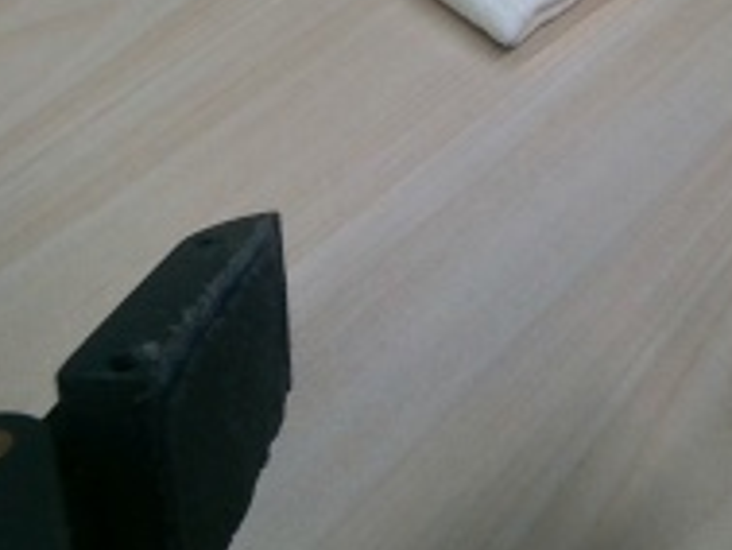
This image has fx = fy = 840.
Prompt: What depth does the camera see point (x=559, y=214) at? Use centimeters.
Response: Maybe 16.4 cm.

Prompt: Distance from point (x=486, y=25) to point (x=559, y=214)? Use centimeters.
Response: 5.1 cm or so.

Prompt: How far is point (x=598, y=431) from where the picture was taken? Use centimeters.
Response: 14.2 cm from the camera.

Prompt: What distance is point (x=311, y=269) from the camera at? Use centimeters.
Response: About 16.4 cm from the camera.

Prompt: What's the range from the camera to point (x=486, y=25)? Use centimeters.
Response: The camera is 18.5 cm from point (x=486, y=25).

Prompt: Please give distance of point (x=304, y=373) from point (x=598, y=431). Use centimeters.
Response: roughly 5.3 cm

